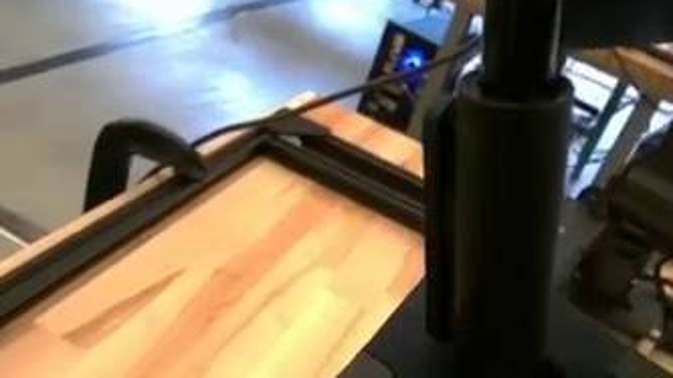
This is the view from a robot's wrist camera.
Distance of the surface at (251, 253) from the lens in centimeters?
54.1 cm
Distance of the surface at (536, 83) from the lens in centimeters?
6.2 cm
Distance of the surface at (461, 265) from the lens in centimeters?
7.1 cm
